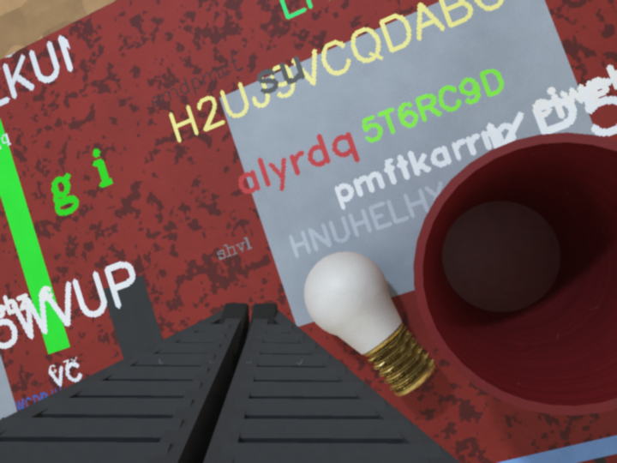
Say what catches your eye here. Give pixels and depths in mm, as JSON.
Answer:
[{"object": "cup", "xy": [528, 273], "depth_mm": 227}, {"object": "bulb", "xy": [366, 318], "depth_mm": 211}]

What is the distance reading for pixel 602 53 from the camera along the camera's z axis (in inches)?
8.78

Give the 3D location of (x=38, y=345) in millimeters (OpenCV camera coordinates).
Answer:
(-171, 72, 290)

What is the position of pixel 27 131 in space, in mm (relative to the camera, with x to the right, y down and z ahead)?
(-178, -63, 290)

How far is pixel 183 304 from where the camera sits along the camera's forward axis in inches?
10.60

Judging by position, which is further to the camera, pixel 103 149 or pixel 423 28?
pixel 103 149

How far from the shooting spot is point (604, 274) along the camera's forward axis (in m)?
0.186

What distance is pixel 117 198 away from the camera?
0.910ft

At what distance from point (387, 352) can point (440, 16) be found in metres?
0.173

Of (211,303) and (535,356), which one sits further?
(211,303)

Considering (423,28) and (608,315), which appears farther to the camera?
(423,28)

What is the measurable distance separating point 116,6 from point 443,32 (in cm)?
19.3

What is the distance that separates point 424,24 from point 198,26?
12.8 cm

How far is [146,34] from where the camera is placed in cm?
27.3

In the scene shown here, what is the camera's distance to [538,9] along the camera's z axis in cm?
22.9

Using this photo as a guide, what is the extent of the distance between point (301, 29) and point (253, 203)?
100 millimetres

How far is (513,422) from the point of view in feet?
0.763

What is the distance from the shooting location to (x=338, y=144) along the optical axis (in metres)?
0.250
